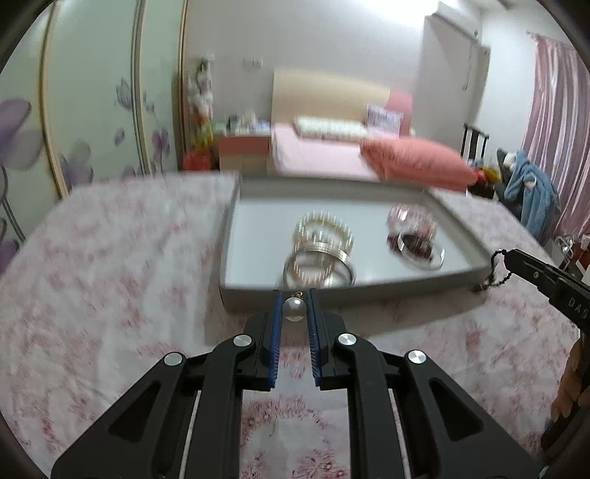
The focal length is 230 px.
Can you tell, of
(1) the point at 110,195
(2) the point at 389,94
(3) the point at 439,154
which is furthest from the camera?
(2) the point at 389,94

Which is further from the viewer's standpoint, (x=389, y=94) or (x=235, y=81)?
(x=389, y=94)

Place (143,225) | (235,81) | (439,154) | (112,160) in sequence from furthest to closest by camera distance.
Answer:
(235,81) > (439,154) > (112,160) > (143,225)

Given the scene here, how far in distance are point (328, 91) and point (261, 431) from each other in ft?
7.592

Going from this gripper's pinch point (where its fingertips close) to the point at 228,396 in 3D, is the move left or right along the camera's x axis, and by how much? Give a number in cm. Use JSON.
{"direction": "left", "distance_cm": 1.7}

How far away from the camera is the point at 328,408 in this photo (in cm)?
12.5

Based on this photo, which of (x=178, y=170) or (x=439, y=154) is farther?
(x=178, y=170)

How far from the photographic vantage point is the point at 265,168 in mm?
1942

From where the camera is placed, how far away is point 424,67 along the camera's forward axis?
1.683 meters

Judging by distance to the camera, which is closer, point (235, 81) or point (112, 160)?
point (112, 160)

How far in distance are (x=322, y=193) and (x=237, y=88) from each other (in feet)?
6.637

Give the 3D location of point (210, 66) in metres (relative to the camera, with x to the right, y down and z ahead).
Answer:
(-0.755, -1.569, 1.507)

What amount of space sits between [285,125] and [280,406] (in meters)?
2.192

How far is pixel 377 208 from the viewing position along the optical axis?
1.114ft

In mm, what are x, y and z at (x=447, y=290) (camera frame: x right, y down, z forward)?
(176, 59, 215)

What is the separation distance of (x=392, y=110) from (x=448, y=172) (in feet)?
4.134

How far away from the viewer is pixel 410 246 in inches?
10.27

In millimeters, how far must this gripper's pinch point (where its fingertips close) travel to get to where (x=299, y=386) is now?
69

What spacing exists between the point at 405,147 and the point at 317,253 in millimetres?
1233

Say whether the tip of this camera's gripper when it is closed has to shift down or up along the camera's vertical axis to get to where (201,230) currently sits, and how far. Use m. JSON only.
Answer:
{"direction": "up", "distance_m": 0.046}

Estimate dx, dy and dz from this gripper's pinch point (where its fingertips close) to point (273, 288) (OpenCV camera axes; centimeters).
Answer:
(-1.5, 0.1, 3.6)

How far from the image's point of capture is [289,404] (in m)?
0.126

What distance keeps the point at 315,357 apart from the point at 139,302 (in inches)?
7.17

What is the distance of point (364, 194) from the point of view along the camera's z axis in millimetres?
352

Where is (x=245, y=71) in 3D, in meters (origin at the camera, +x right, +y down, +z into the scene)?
(-0.452, -1.557, 1.644)

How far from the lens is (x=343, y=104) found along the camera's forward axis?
189.1 centimetres

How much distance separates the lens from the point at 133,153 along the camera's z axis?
3.610 ft
